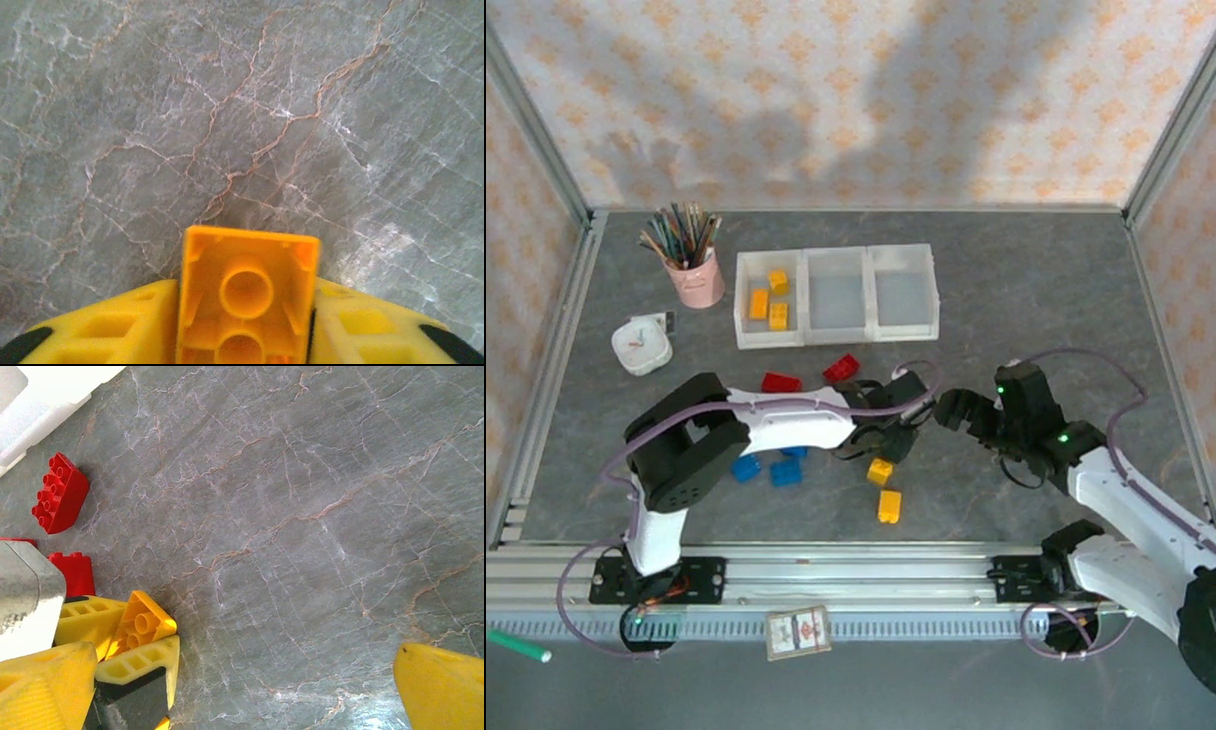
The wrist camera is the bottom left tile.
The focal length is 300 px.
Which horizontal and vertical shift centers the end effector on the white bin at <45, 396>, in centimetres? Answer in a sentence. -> Pointing the fingers straight at the white bin at <45, 396> calls for a shift of 14.8 cm to the left and 7.6 cm up.
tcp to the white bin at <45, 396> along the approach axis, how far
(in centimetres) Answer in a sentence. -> Counting only the direction the gripper points, the white bin at <45, 396> is ahead of the jaw tips by 17.4 cm.
